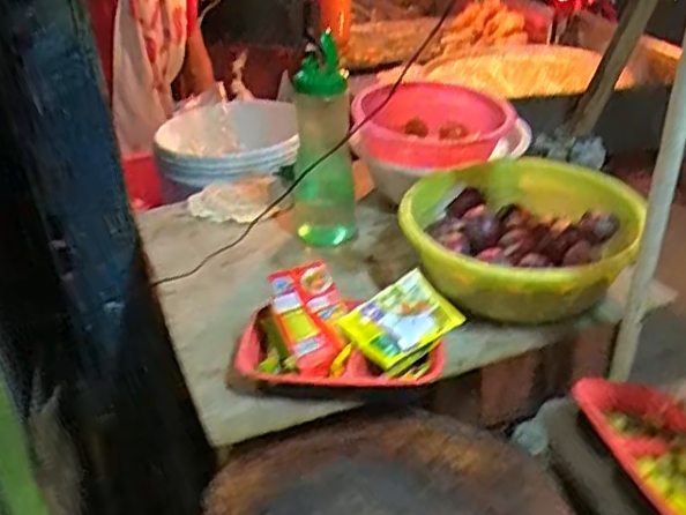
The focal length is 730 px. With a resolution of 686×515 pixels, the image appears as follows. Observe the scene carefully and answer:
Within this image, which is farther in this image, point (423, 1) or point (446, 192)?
point (423, 1)

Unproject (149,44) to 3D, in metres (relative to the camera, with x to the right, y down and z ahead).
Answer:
(-0.487, -0.537, 1.827)

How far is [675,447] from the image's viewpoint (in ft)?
2.289

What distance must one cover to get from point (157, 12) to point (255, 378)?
1341 mm

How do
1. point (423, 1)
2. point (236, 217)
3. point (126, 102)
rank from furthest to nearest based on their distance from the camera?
point (423, 1), point (126, 102), point (236, 217)

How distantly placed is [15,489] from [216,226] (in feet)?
2.065

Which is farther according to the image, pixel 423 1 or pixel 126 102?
pixel 423 1

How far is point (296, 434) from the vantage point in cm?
78.6

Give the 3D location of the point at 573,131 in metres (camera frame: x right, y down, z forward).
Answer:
(0.410, -0.225, 1.291)

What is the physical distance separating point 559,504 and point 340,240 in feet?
1.610

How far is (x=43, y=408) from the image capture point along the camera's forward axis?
1.239 meters

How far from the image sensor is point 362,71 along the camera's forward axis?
2.040m

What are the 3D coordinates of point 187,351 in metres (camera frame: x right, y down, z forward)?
(-0.184, 0.111, 0.859)

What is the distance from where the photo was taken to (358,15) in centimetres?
201.4

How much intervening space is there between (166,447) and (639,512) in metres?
0.942

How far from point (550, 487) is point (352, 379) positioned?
0.224m

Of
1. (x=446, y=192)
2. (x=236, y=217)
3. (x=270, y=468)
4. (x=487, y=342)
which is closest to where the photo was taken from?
(x=270, y=468)

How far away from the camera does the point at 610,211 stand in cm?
91.0

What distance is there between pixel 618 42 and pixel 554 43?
58.0 cm

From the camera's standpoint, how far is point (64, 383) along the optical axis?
1228mm

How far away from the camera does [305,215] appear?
106.6 centimetres

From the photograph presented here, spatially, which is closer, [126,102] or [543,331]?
[543,331]

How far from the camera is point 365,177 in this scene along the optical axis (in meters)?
1.169
